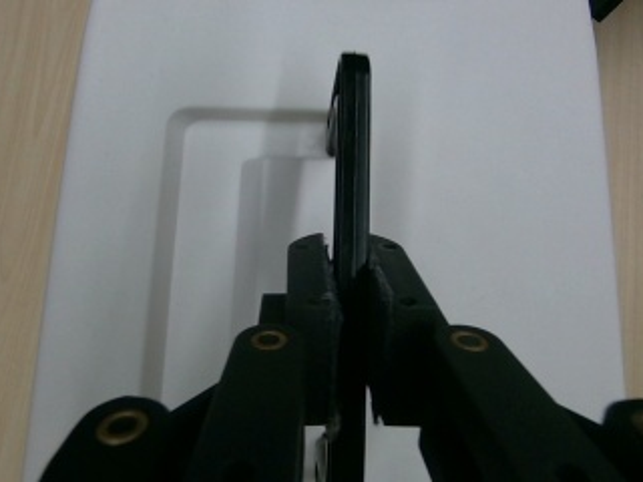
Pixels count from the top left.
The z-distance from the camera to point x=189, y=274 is 130 millimetres.
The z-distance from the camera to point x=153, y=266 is 125 millimetres.
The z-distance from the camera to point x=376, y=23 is 150 millimetres.
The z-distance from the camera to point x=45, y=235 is 277 millimetres.
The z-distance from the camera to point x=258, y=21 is 146 millimetres.
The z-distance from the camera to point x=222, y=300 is 130 millimetres.
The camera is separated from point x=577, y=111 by 143 millimetres.
